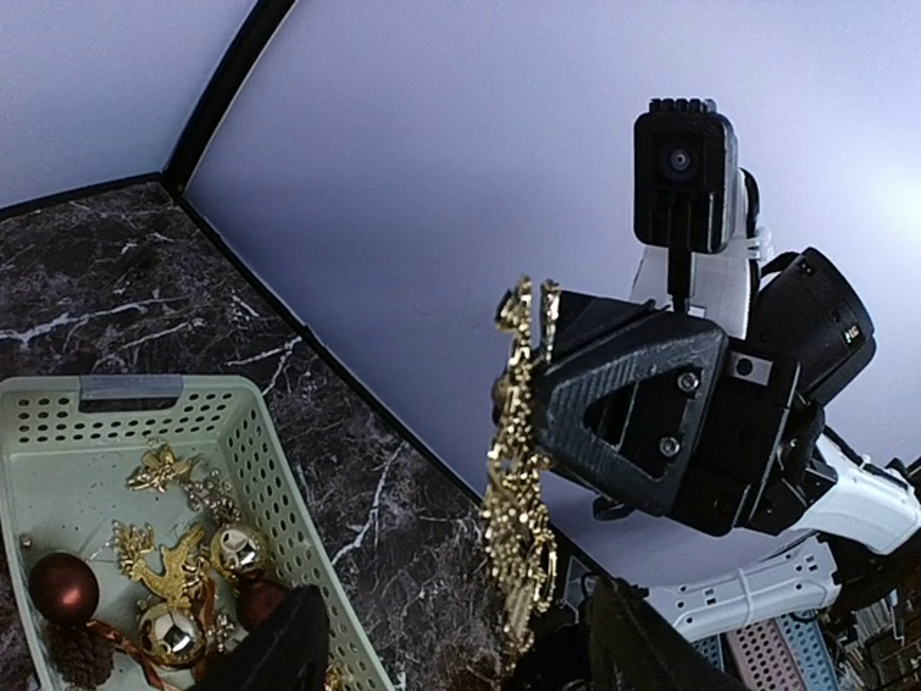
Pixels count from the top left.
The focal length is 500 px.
Q: Swinging the camera to the right, is the basket at pixel (75,432) lost from view earlier or later than the middle of the current shot?
A: Earlier
Q: If the robot grabbed at the view's centre and missed the maroon bauble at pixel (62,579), on which side of the maroon bauble did that attempt land, right or left?
A: Right
